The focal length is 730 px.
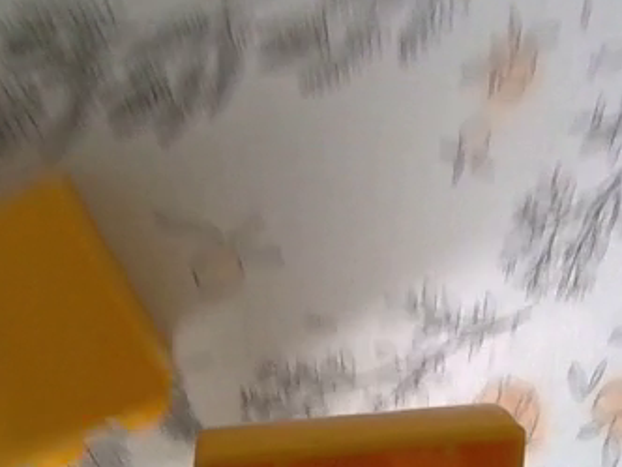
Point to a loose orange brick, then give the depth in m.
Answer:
(21,321), 0.111 m

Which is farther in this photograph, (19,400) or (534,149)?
(534,149)

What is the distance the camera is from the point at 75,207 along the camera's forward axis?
0.371ft

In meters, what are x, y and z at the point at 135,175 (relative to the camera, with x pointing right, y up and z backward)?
(-0.029, 0.010, -0.126)

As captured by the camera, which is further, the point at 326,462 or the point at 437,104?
the point at 437,104

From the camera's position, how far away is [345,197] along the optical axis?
132 millimetres

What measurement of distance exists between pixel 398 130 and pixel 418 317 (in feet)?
0.12

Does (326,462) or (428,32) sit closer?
(326,462)

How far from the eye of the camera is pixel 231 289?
132 millimetres

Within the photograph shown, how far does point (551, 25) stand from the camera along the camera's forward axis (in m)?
0.13

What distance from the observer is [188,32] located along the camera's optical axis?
12.3 cm

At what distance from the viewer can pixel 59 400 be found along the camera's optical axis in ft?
0.38

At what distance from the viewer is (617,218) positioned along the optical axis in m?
0.14

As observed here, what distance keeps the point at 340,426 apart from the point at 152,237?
6.4 cm

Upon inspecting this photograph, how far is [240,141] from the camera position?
12.8 cm

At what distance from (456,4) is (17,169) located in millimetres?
80

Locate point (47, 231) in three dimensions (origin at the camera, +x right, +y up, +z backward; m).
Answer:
(-0.039, 0.000, -0.110)

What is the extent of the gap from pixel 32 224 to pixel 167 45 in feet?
0.12
